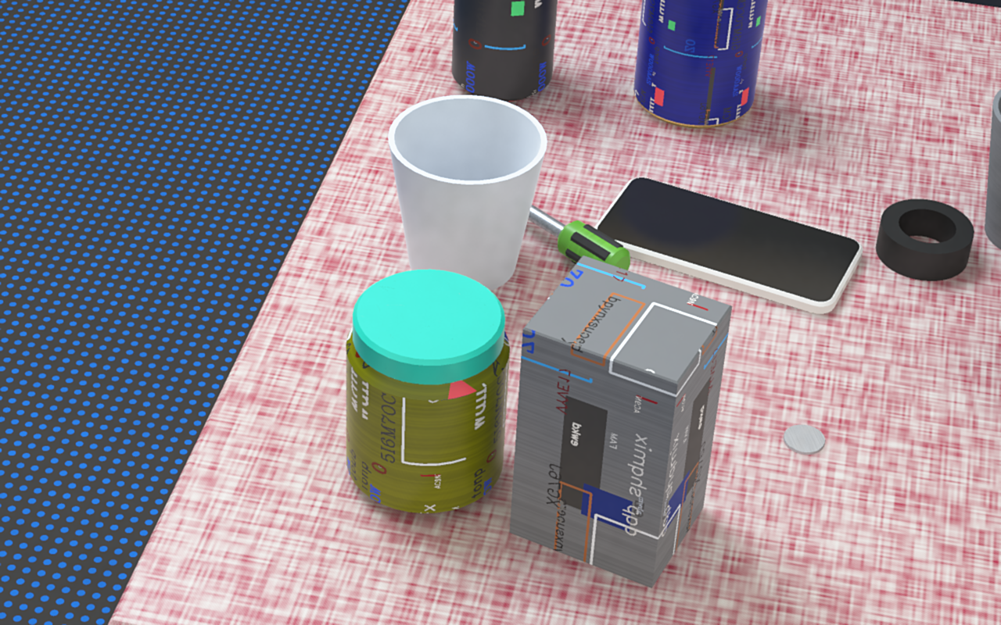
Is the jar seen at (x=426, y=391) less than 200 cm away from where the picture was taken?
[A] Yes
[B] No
[A] Yes
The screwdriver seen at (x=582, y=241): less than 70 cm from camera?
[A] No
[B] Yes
[A] No
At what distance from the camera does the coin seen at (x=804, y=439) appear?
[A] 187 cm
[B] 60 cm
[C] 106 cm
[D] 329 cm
[C] 106 cm
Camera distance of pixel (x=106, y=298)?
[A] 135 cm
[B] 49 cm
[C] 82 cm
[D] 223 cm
[D] 223 cm
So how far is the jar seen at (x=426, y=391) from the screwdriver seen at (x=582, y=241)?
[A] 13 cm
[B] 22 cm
[B] 22 cm
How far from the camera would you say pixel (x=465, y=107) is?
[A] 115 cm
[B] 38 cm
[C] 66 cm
[A] 115 cm
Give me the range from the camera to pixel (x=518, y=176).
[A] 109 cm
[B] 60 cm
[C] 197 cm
[A] 109 cm
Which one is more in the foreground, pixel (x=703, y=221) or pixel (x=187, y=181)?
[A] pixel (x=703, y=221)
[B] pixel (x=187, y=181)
[A] pixel (x=703, y=221)
